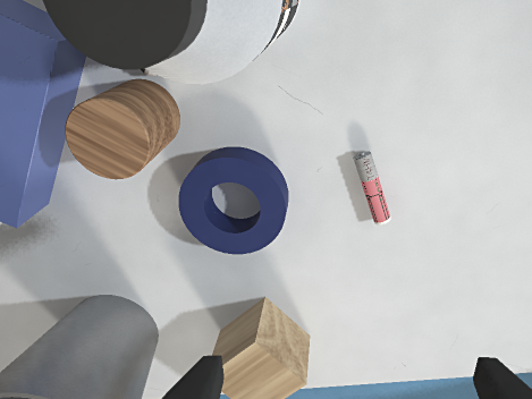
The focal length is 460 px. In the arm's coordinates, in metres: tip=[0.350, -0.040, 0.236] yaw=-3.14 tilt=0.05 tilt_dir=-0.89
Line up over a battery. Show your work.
Battery: at (372, 187)
Where the gripper would land: (342, 161)
Offset right in the picture ≈ 0.018 m
Offset up in the picture ≈ -0.012 m
Picture right, in the arm's axes = (cos(yaw), sin(yaw)) = (cos(-3.14), sin(-3.14)) = (-1.000, -0.002)
Picture up, in the arm's axes = (-sin(yaw), cos(yaw)) = (0.002, -1.000)
Move = offset right × picture right + offset up × picture up = 0.018 × (-1.000, -0.002) + (-0.012) × (0.002, -1.000) = (-0.018, 0.012) m
New position = tip + move = (0.350, -0.040) + (-0.018, 0.012) = (0.332, -0.028) m
Distance to move = √((-0.018)² + 0.012²) = 0.022 m
Lined up before moving (within 0.02 m)? 0.022 ≥ 0.02, so no
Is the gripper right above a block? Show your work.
Block: at (262, 357)
Where the gripper would land: (342, 161)
Offset right in the picture ≈ -0.044 m
Offset up in the picture ≈ -0.110 m
Picture right, in the arm's axes = (cos(yaw), sin(yaw)) = (cos(-3.14), sin(-3.14)) = (-1.000, -0.002)
Picture up, in the arm's axes = (-sin(yaw), cos(yaw)) = (0.002, -1.000)
Move = offset right × picture right + offset up × picture up = -0.044 × (-1.000, -0.002) + (-0.110) × (0.002, -1.000) = (0.044, 0.110) m
New position = tip + move = (0.350, -0.040) + (0.044, 0.110) = (0.394, 0.070) m
Distance to move = √(0.044² + 0.110²) = 0.118 m
Lined up (within 0.02 m)? 0.118 ≥ 0.02, so no
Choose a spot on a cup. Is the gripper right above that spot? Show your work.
Cup: at (69, 375)
Where the gripper would land: (342, 161)
Offset right in the picture ≈ -0.139 m
Offset up in the picture ≈ -0.094 m
Picture right, in the arm's axes = (cos(yaw), sin(yaw)) = (cos(-3.14), sin(-3.14)) = (-1.000, -0.002)
Picture up, in the arm's axes = (-sin(yaw), cos(yaw)) = (0.002, -1.000)
Move = offset right × picture right + offset up × picture up = -0.139 × (-1.000, -0.002) + (-0.094) × (0.002, -1.000) = (0.139, 0.094) m
New position = tip + move = (0.350, -0.040) + (0.139, 0.094) = (0.489, 0.054) m
Distance to move = √(0.139² + 0.094²) = 0.168 m
Lined up (within 0.02 m)? 0.168 ≥ 0.02, so no
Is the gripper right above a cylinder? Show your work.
Cylinder: at (123, 128)
Where the gripper would land: (342, 161)
Offset right in the picture ≈ -0.102 m
Offset up in the picture ≈ 0.030 m
Picture right, in the arm's axes = (cos(yaw), sin(yaw)) = (cos(-3.14), sin(-3.14)) = (-1.000, -0.002)
Picture up, in the arm's axes = (-sin(yaw), cos(yaw)) = (0.002, -1.000)
Move = offset right × picture right + offset up × picture up = -0.102 × (-1.000, -0.002) + 0.030 × (0.002, -1.000) = (0.102, -0.030) m
New position = tip + move = (0.350, -0.040) + (0.102, -0.030) = (0.452, -0.070) m
Distance to move = √(0.102² + (-0.030)²) = 0.106 m
Lined up (within 0.02 m)? 0.106 ≥ 0.02, so no
